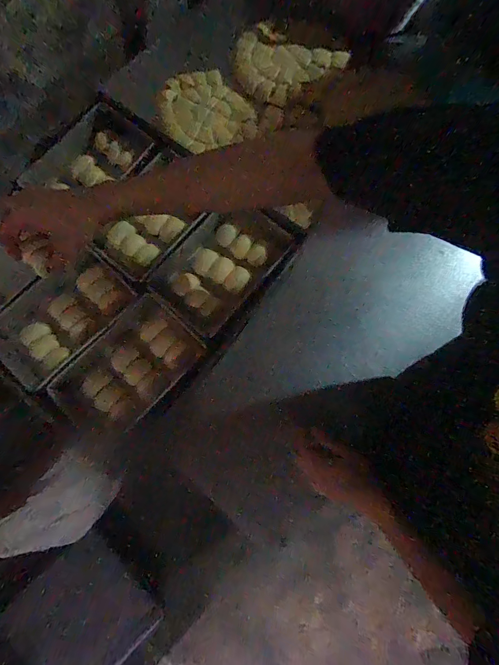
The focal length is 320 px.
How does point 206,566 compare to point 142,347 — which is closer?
point 142,347

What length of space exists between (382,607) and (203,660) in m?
0.70

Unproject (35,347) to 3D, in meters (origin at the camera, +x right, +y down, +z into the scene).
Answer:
(-0.331, 0.023, 0.499)

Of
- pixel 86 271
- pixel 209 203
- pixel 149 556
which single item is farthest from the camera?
pixel 149 556

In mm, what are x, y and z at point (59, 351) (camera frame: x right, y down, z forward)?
(-295, 29, 501)

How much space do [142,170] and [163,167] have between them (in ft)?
0.13

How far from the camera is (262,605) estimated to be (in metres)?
1.27

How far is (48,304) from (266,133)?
509mm

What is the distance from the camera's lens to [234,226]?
533 millimetres

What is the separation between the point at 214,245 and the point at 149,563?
1.02 metres

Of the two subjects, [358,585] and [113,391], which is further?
[358,585]

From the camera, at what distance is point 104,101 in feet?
1.70

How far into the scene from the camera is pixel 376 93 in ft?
2.05

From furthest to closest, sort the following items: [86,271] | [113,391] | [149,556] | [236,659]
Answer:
[236,659], [149,556], [86,271], [113,391]

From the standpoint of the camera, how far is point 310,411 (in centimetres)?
52.1

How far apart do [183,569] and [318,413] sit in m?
1.04

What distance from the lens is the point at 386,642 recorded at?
1.20 metres

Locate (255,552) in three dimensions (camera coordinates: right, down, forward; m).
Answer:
(0.023, 0.932, 1.365)

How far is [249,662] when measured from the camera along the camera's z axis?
120.3cm

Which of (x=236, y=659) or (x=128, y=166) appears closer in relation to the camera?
(x=128, y=166)

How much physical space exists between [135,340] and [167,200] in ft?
0.90

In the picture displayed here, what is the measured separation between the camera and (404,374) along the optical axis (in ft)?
1.63

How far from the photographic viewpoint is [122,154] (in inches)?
22.05
